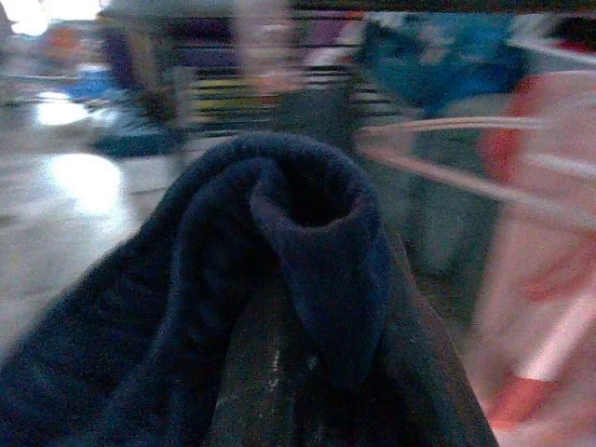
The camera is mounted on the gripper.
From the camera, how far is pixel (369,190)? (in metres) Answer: About 0.064 metres
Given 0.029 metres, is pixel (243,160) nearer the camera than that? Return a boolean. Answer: False
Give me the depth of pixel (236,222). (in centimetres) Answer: About 6.9 centimetres
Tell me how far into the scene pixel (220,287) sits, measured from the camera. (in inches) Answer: About 2.9 inches
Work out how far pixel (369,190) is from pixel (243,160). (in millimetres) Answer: About 24 millimetres
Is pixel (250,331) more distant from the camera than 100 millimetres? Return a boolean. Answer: False
